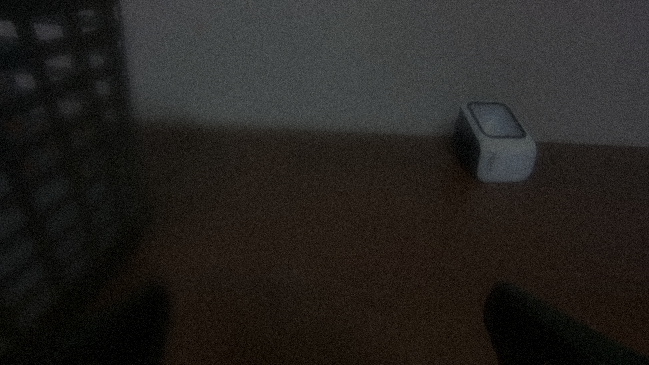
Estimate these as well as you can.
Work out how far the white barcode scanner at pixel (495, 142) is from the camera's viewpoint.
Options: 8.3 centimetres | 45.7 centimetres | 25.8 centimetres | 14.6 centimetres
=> 45.7 centimetres
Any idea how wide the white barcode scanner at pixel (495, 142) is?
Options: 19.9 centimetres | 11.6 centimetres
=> 11.6 centimetres
